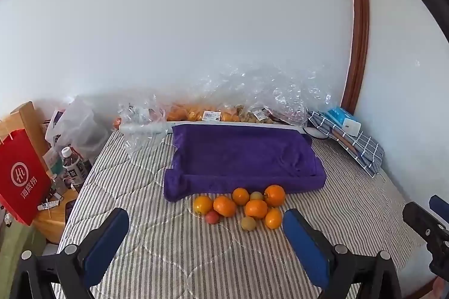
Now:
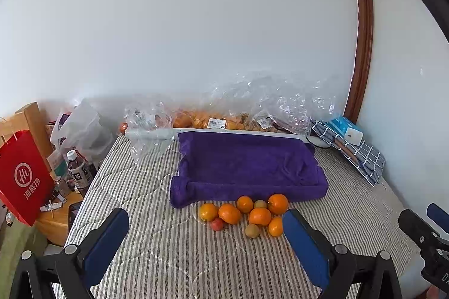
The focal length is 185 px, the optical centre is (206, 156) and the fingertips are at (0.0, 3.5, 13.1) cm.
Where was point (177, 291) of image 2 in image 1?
[172, 287]
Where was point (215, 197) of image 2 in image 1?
[210, 190]
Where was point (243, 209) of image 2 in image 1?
[239, 201]
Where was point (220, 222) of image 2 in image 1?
[215, 215]
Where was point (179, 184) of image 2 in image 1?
[172, 177]
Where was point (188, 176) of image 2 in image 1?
[181, 169]
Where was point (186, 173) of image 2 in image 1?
[179, 166]
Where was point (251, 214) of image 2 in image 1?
[247, 206]
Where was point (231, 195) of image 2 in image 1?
[226, 187]
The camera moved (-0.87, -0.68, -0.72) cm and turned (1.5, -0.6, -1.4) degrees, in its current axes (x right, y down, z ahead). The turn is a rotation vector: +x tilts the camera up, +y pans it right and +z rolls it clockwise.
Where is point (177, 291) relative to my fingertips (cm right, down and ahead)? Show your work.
In image 1: (172, 287)
Lens distortion: too large to triangulate
Estimated depth ≈ 21.7 cm
Right of the camera ≈ -4.2 cm
Down from the camera ≈ 19.9 cm
From the fingertips = (right, down, depth) − fingertips = (-4.2, 19.9, 21.7) − (0.0, 3.5, 13.1) = (-4.2, 16.4, 8.6) cm
Between the fingers? no
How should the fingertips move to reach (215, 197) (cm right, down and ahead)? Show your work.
In image 1: (210, 190)
Lens distortion: small
Without the rotation = (210, 190) rotated by (-1.5, 0.6, 1.4) degrees = (211, 195)
Disparity in x = 211 − 215 = -4 px, too small to triangulate
Estimated depth ≈ 36.5 cm
Right of the camera ≈ 1.9 cm
Down from the camera ≈ 8.3 cm
From the fingertips = (right, down, depth) − fingertips = (1.9, 8.3, 36.5) − (0.0, 3.5, 13.1) = (1.9, 4.8, 23.4) cm
Between the fingers? no
